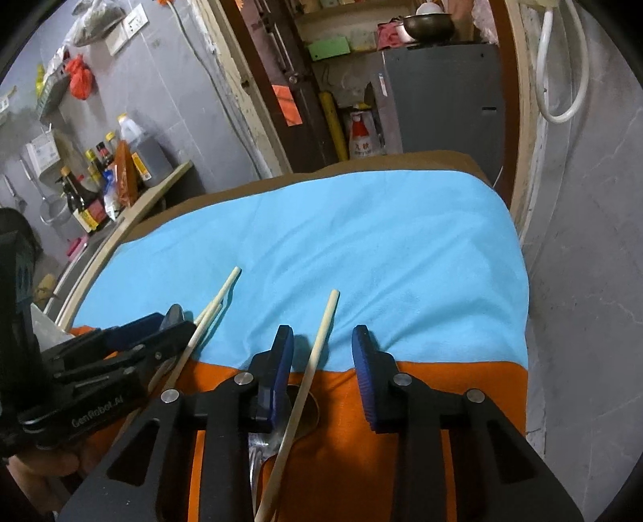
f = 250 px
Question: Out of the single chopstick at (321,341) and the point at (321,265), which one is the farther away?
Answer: point at (321,265)

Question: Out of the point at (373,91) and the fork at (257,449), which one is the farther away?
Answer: point at (373,91)

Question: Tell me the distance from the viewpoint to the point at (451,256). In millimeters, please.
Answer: 128

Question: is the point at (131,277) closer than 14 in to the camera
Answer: Yes

